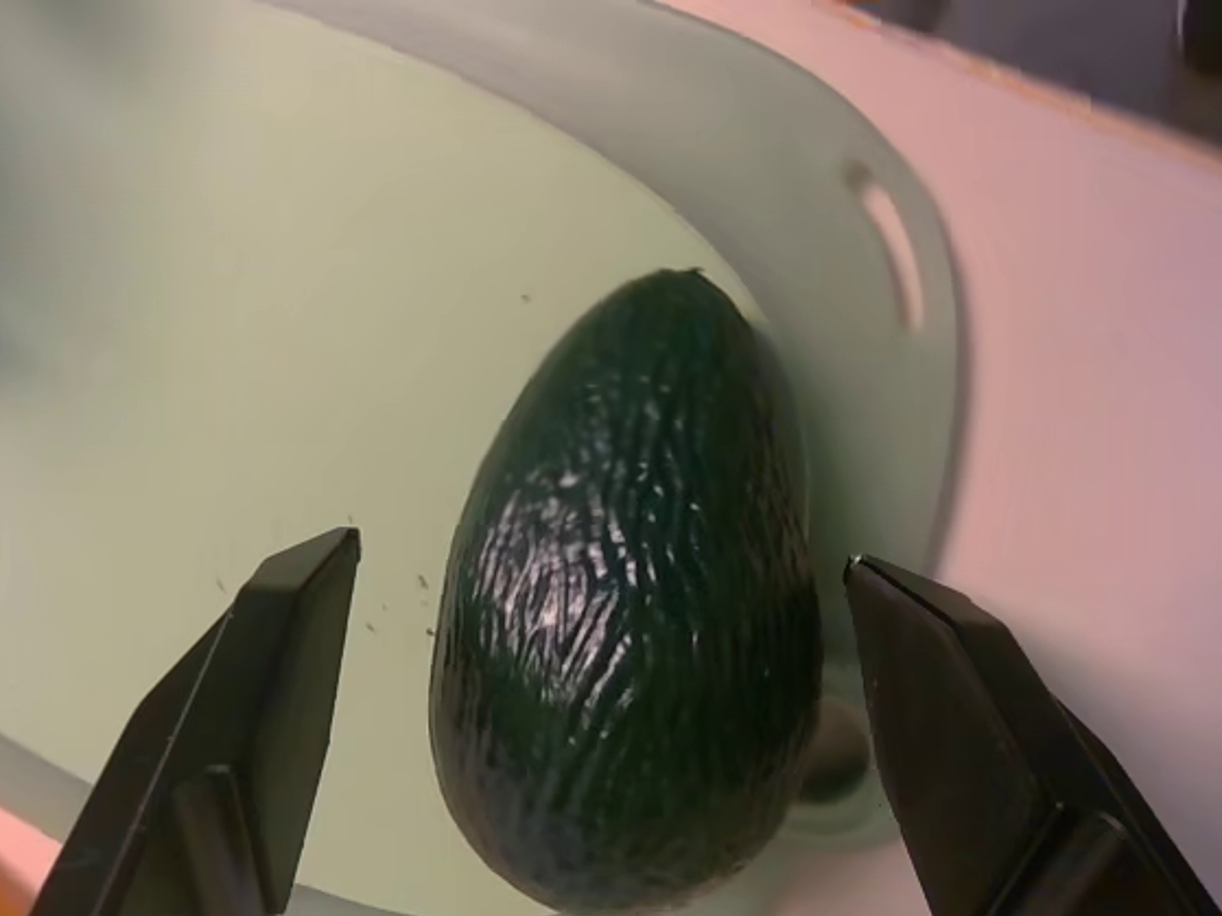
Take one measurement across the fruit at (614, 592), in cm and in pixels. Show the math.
Real size ≈ 4.7 cm
Endpoints: (442, 592), (816, 592)
Size in pixels = 816 − 442 = 374 px
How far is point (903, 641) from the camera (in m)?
0.106
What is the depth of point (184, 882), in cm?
7.9
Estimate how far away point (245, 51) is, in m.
0.169
